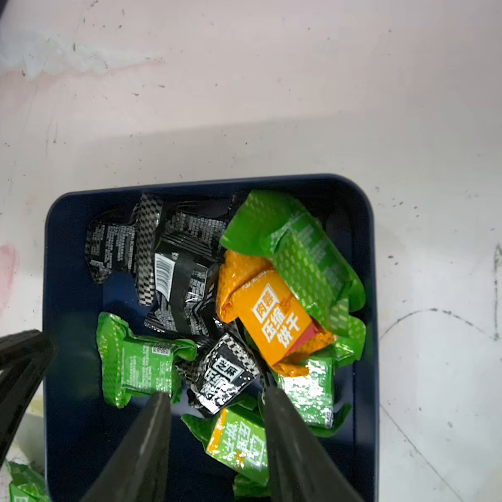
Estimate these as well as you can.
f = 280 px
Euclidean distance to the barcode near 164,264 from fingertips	9 cm
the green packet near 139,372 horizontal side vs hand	left
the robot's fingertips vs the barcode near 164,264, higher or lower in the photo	lower
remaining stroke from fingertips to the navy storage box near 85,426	7 cm
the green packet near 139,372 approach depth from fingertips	8 cm
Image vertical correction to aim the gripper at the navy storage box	down
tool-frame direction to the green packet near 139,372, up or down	down
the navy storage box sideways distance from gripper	left 10 cm
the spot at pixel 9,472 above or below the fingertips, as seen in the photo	below
